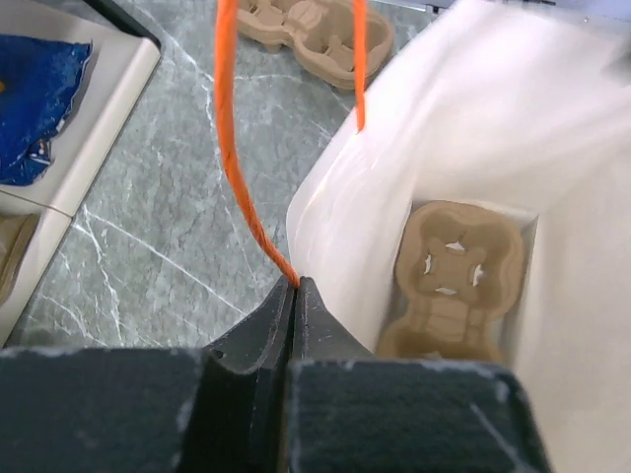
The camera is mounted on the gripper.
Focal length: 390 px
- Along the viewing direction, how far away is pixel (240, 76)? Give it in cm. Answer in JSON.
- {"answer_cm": 49}
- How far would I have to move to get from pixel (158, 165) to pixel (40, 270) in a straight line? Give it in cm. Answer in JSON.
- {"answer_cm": 16}
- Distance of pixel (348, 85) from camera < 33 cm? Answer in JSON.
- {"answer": false}
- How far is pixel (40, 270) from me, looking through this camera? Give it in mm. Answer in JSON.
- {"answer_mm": 396}
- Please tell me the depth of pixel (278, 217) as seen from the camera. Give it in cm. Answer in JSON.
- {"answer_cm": 44}
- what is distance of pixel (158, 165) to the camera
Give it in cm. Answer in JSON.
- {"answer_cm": 45}
